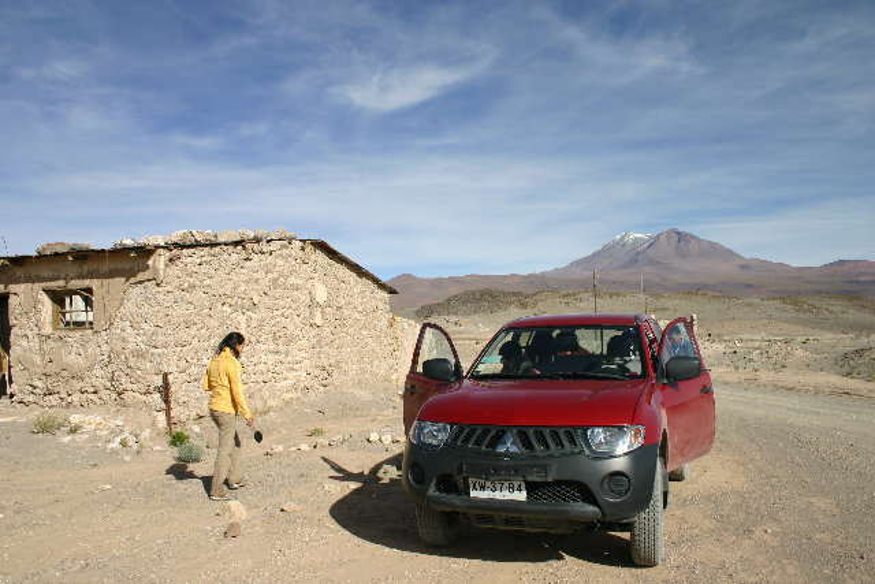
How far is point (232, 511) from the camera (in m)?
5.680
